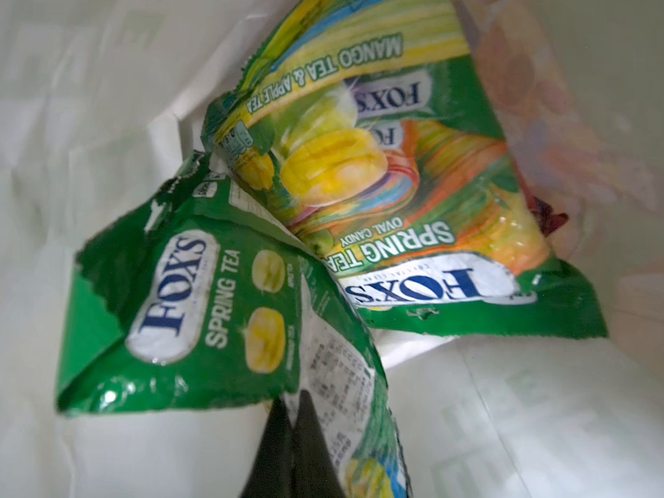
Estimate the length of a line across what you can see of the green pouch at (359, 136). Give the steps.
Real span ≈ 15.3 cm
Edges: (296, 6), (455, 334)
Span in the image = sqrt((455 - 296)^2 + (334 - 6)^2) = 365 px
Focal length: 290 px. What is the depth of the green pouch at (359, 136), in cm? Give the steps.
Distance = focal length * real span / span in the image = 290 * 15.3 / 365 = 12.2 cm
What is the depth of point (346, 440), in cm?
9.0
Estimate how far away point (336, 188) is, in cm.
12.9
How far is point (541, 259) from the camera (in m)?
0.113
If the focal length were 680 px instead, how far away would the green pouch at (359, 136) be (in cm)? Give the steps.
Distance = focal length * real span / span in the image = 680 * 15.3 / 365 = 28.5 cm
